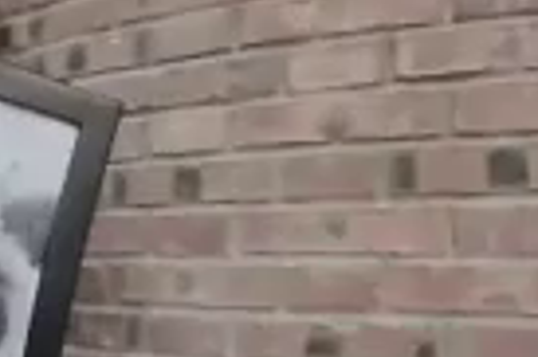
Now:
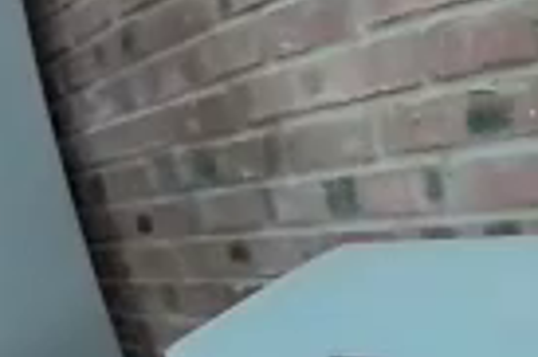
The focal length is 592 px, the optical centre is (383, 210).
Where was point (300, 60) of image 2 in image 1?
[177, 262]
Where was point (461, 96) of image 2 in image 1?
[304, 325]
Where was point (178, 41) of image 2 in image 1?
hidden
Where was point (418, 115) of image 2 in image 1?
[268, 332]
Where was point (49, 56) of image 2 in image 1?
out of view
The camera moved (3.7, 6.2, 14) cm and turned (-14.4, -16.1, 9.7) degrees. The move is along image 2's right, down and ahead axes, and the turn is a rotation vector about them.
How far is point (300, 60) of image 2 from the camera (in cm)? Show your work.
In image 1: (177, 262)
Lens distortion: too large to triangulate
Depth by eye ≈ 59.9 cm
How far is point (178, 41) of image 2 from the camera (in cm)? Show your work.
In image 1: hidden, so can't triangulate
Depth by eye ≈ 69.2 cm
